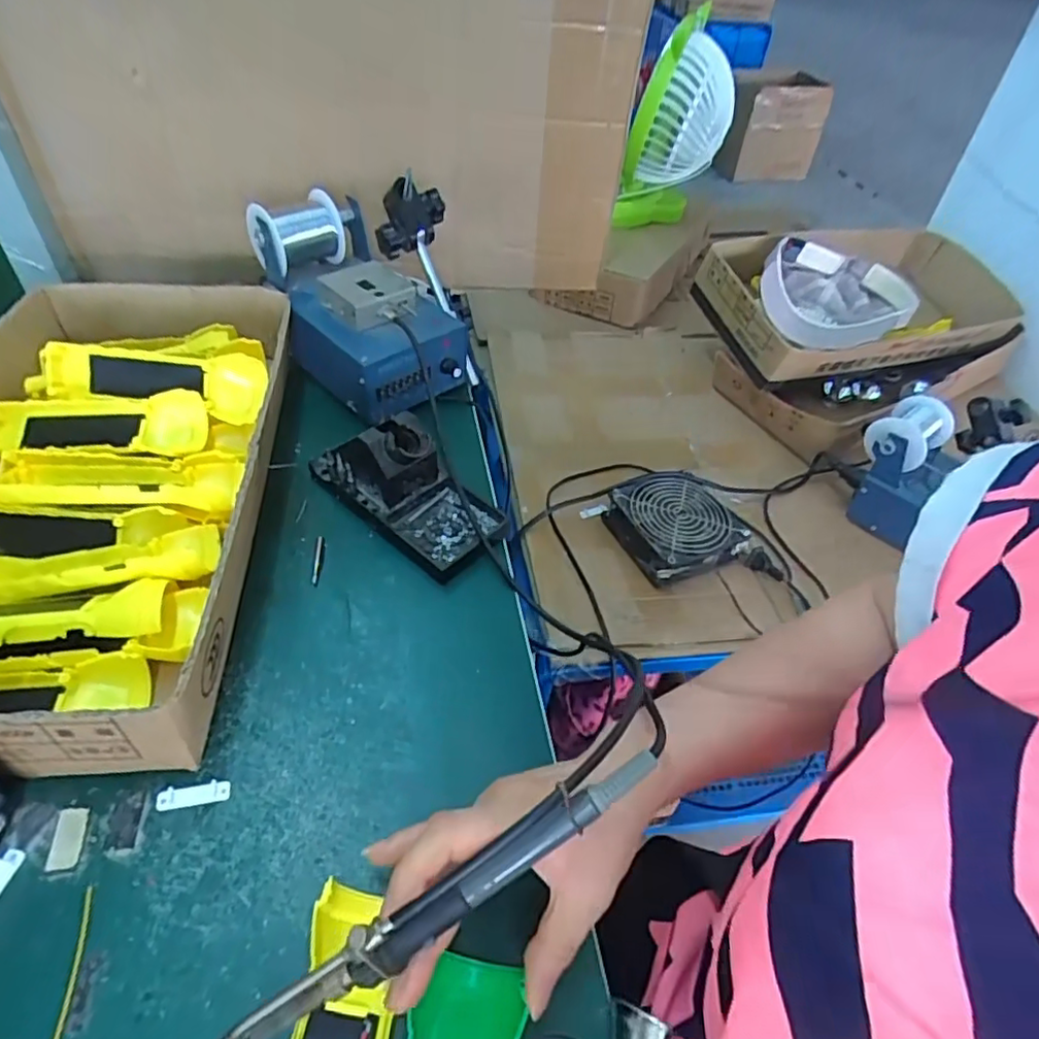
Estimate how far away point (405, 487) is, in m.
0.454
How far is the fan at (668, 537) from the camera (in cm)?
73.1
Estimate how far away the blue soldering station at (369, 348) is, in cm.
59.6
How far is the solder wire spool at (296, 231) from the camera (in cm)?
61.0
